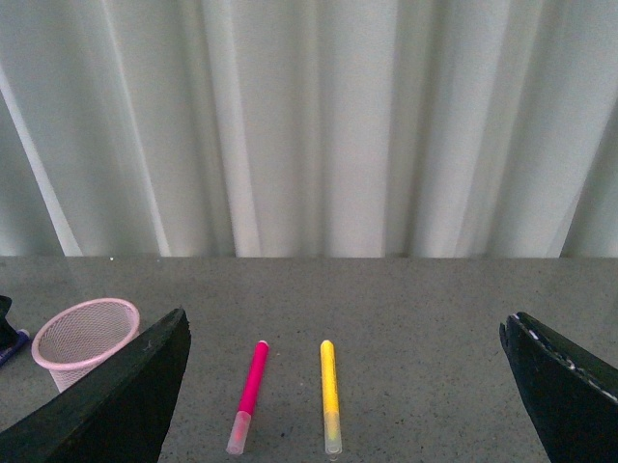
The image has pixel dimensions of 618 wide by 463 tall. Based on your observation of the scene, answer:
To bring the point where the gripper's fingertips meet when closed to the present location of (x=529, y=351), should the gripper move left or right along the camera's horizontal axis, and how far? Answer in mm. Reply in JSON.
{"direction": "right", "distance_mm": 43}

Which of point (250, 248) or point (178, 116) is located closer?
point (178, 116)

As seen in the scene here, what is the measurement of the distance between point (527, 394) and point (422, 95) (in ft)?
1.775

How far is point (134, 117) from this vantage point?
51.7cm

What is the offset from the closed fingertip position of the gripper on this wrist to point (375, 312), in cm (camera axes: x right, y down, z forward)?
(8.2, 8.2, 42.7)

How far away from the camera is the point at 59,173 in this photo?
584 millimetres

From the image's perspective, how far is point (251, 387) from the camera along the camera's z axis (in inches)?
15.98

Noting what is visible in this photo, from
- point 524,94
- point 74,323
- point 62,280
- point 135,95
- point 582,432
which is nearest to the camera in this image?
point 582,432

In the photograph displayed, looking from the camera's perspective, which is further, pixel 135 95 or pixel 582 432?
pixel 135 95

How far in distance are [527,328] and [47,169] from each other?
667 millimetres

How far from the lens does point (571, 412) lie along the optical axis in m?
0.076

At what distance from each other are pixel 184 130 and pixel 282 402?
0.402 metres

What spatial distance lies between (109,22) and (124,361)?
0.511 metres

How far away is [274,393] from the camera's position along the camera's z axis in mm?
413

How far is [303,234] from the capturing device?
0.676 m

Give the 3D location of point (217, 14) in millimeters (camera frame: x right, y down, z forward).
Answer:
(-113, -275, 472)

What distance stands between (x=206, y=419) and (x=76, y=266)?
0.401 meters

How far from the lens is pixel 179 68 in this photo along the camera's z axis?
52.4cm

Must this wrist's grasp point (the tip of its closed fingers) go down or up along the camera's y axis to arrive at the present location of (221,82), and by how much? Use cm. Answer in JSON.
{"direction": "up", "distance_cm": 23.2}

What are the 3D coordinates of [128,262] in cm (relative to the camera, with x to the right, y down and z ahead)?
(-30.3, 4.5, 64.3)

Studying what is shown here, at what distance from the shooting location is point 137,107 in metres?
0.512

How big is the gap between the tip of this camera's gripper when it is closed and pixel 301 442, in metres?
0.315

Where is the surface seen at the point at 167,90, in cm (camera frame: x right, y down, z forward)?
(-19.5, -20.1, 52.6)

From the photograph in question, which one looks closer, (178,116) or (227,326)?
(227,326)

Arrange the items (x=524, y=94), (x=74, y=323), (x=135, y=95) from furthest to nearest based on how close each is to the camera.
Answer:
(x=524, y=94), (x=135, y=95), (x=74, y=323)

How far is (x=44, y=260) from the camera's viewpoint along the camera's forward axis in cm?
65.2

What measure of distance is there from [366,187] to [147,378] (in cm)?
54.1
